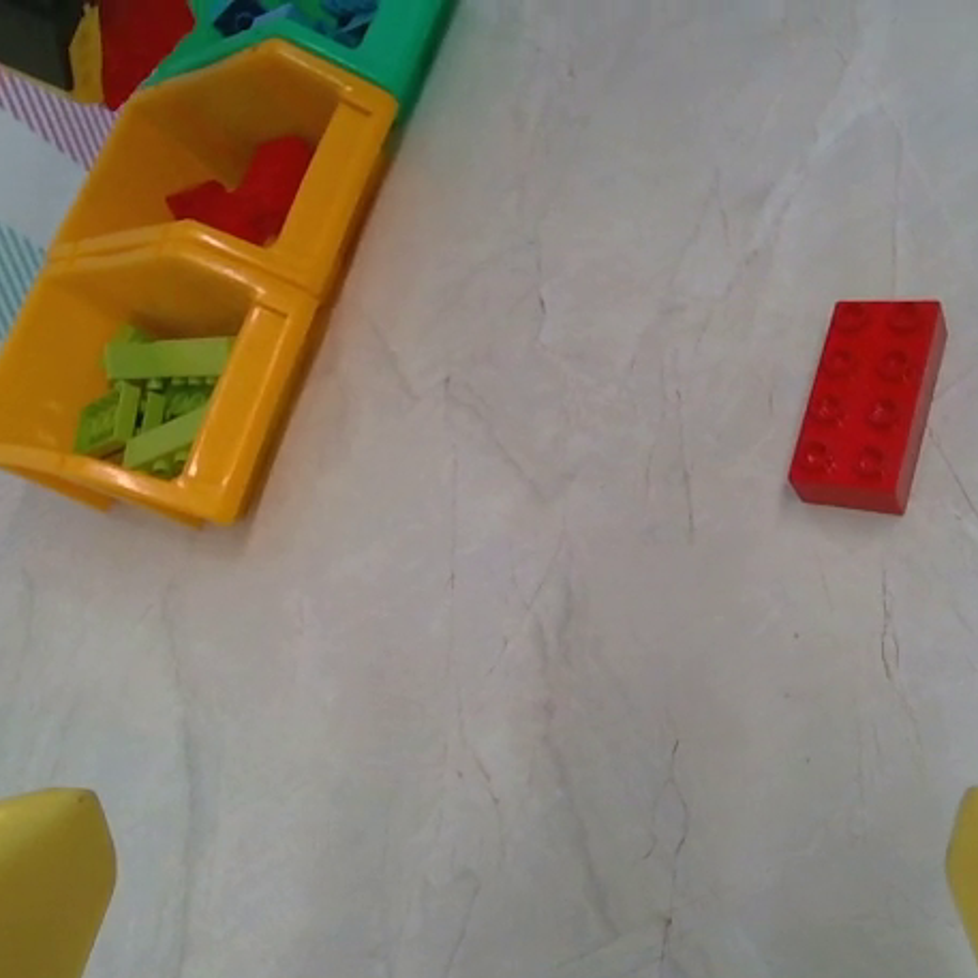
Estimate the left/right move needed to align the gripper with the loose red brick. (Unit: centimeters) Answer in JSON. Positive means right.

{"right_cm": 10.4}

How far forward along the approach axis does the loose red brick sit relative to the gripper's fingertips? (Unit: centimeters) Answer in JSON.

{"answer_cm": 17.1}

